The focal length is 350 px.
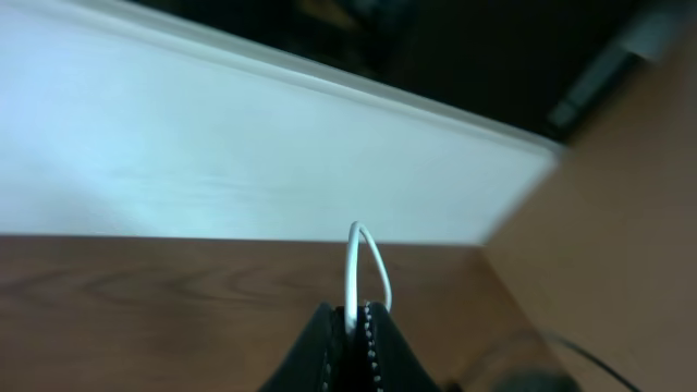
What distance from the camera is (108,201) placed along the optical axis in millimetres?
550

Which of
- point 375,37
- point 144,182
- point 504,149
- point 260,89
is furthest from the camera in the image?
point 504,149

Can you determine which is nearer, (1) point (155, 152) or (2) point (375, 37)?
(1) point (155, 152)

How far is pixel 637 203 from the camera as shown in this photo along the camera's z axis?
78.3cm

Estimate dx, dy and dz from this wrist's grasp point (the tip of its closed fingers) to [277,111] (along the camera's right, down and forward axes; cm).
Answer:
(-11.2, -16.5, 44.9)

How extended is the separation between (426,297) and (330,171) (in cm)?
40.3

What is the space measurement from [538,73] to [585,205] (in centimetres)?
35.4

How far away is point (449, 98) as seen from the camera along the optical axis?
73.0cm

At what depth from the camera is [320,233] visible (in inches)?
31.59

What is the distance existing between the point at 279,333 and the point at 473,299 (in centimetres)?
54.4

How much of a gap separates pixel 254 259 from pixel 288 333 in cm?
16.4

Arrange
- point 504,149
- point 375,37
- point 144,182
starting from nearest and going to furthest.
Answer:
point 144,182
point 375,37
point 504,149

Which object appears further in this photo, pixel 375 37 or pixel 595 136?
pixel 595 136

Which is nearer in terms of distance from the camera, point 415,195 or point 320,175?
point 320,175

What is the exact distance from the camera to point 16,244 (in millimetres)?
522

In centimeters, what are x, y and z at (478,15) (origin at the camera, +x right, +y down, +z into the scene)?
(22.8, -32.2, 62.6)

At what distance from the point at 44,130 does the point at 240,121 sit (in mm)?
242

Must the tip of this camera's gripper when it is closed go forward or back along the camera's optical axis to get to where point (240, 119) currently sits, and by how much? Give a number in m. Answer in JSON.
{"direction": "forward", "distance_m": 0.436}

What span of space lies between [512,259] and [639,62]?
0.57 m

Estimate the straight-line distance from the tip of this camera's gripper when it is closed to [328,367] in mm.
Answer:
27

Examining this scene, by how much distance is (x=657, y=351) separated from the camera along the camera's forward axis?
0.74 meters

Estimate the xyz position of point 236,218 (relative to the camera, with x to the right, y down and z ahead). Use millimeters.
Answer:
(-217, 41, 674)

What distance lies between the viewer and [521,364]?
2.724 feet

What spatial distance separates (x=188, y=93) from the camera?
47.7 cm

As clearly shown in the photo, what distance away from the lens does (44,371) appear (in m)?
0.43

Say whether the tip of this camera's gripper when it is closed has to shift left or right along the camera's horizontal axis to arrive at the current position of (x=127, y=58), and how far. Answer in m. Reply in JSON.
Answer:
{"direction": "left", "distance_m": 0.268}

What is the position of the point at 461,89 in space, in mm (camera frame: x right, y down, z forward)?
(226, -219, 725)
